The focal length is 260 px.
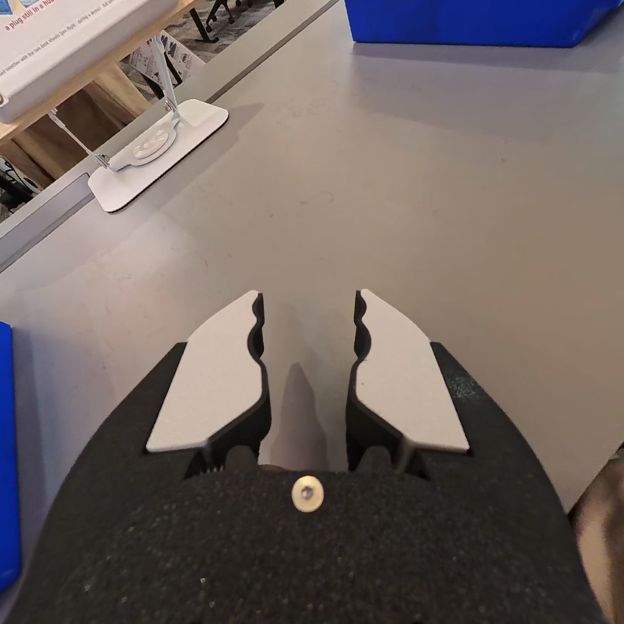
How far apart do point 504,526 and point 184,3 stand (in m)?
0.47

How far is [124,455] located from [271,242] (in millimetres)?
200

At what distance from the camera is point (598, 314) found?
135mm

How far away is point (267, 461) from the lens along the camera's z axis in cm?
15.3

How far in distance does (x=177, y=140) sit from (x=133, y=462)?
1.539 feet

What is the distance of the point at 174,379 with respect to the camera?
0.253 feet

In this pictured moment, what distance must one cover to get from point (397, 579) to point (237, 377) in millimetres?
56

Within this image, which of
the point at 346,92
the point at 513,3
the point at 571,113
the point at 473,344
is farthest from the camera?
the point at 346,92

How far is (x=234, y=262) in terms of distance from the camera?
0.24 m

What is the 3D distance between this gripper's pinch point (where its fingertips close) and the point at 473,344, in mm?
96

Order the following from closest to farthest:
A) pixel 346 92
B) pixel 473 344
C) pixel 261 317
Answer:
pixel 261 317 < pixel 473 344 < pixel 346 92

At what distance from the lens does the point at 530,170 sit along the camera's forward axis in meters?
0.19

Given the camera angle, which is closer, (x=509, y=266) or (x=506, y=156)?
(x=509, y=266)

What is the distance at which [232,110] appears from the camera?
389 mm

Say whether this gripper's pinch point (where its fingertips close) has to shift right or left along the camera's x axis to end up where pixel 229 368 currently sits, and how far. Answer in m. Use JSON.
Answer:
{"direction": "left", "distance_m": 0.024}

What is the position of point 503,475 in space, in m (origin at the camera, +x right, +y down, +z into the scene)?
(0.040, 0.035, 0.055)

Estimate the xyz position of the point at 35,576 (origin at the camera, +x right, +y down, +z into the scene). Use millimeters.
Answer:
(-45, 43, 43)

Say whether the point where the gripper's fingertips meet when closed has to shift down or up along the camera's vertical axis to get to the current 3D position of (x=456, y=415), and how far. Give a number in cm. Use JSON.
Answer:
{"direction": "down", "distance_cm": 3.6}

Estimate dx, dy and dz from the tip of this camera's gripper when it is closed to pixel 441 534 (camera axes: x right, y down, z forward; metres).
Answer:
(0.023, 0.047, -0.099)

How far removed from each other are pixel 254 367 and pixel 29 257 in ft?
1.62

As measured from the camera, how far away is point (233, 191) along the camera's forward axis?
11.48 inches

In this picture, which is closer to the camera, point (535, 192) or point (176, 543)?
point (176, 543)

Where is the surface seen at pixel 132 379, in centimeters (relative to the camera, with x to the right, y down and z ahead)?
(-14.5, 5.5, 21.3)

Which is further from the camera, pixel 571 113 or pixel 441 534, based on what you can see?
pixel 571 113

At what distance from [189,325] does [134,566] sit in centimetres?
19.7

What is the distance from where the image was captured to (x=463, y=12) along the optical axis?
0.26m

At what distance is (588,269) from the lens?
146 millimetres
